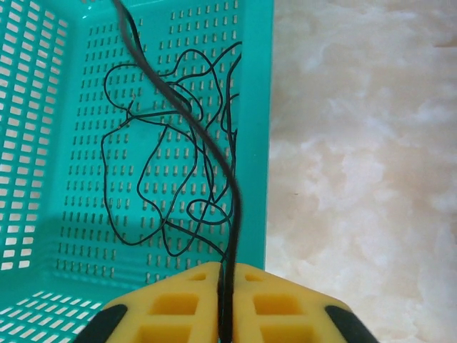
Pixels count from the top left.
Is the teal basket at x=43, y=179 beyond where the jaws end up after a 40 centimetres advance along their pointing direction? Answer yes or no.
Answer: no
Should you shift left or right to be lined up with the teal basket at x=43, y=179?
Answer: left
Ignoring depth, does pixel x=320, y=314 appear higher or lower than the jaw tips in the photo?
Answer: lower
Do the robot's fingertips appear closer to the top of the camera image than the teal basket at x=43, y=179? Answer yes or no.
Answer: no
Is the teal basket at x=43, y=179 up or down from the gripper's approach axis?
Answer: down
